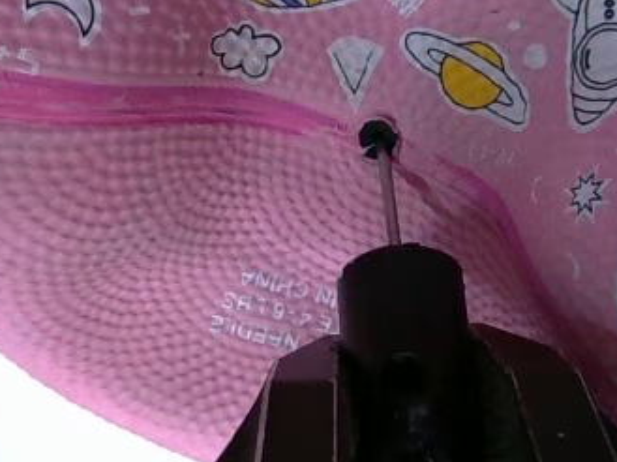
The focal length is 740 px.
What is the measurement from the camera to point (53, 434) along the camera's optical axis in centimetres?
17.7

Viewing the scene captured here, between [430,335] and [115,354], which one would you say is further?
[115,354]

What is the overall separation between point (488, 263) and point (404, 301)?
25 mm

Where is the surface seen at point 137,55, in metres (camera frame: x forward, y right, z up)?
(0.100, -0.022, 0.023)

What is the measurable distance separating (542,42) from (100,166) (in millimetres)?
59

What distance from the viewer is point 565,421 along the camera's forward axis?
0.070 metres

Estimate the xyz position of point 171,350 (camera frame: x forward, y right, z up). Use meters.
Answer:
(0.115, -0.021, -0.019)

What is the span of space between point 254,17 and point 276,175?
0.024 m

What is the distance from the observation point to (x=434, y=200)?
0.114 meters

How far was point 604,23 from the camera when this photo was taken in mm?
84

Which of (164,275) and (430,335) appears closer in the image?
(430,335)

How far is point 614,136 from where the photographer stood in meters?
0.086

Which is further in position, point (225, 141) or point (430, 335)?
point (225, 141)

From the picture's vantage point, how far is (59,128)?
0.322 ft

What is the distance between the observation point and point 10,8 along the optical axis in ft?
0.298

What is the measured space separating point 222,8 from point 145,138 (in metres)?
0.020

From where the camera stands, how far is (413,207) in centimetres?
11.5

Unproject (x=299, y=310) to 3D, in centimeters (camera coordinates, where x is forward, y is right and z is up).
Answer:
(11.9, -0.1, -1.3)

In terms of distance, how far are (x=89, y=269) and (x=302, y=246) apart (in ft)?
0.108

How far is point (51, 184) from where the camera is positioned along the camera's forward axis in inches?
3.90
